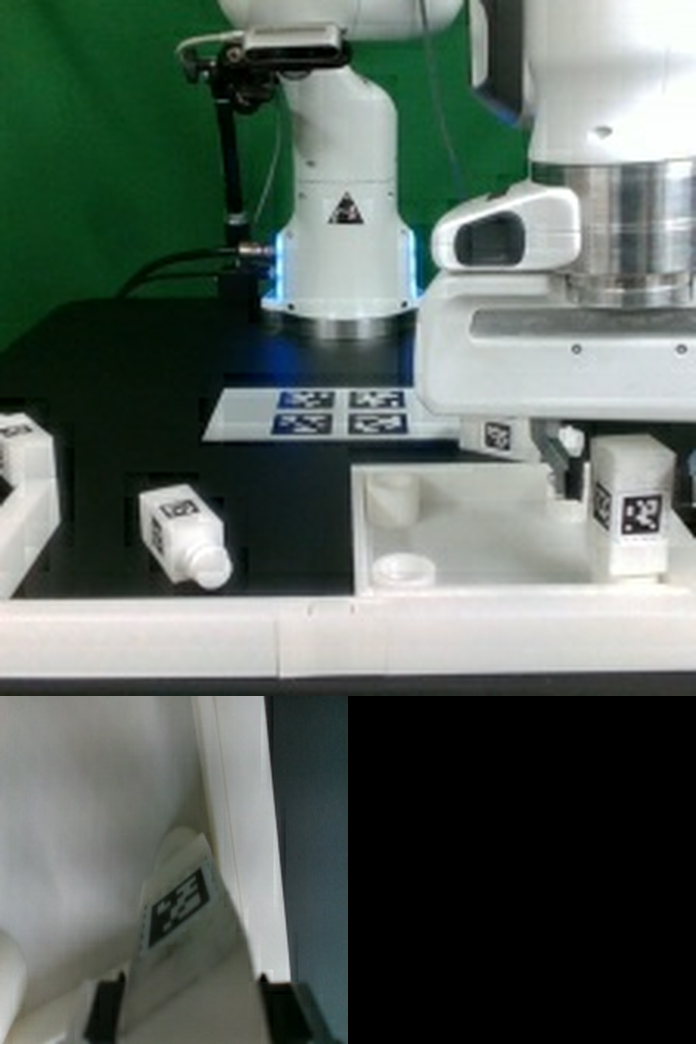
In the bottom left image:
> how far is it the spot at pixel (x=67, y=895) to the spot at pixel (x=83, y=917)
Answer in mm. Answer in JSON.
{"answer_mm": 11}
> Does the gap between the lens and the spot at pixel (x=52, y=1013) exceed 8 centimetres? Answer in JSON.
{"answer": true}
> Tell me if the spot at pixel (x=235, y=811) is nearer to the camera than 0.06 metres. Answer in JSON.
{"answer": false}
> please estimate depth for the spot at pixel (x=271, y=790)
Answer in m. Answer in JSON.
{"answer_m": 0.114}
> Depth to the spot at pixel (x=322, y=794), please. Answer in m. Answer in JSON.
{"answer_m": 0.145}
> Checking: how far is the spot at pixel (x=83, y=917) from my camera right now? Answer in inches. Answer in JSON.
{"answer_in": 5.8}
